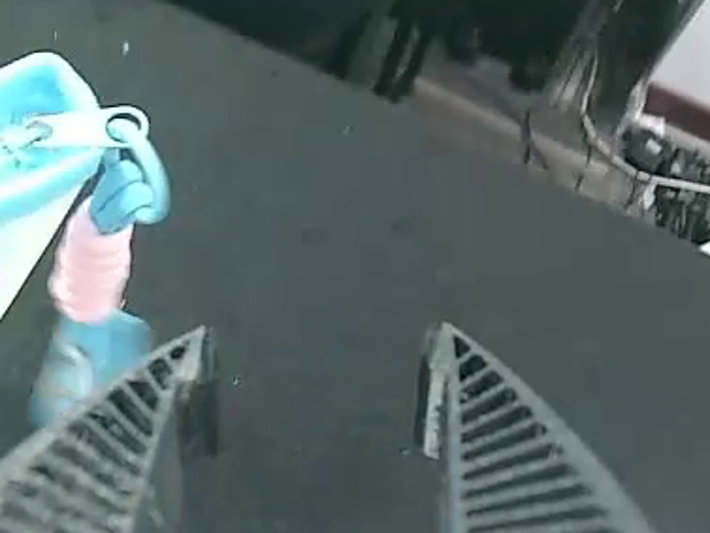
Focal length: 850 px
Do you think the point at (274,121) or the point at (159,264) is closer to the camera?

The point at (159,264)

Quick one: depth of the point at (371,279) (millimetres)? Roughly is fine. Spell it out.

Four hundred fourteen millimetres

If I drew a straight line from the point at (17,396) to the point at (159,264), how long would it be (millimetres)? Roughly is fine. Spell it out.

Eighty-seven millimetres

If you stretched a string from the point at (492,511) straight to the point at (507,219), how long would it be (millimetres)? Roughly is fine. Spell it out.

Three hundred seventy-two millimetres

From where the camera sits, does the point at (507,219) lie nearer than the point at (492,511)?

No

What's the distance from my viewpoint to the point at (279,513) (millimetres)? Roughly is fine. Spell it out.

Three hundred forty millimetres

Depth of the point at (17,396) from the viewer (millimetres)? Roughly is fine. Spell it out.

Three hundred thirty-five millimetres

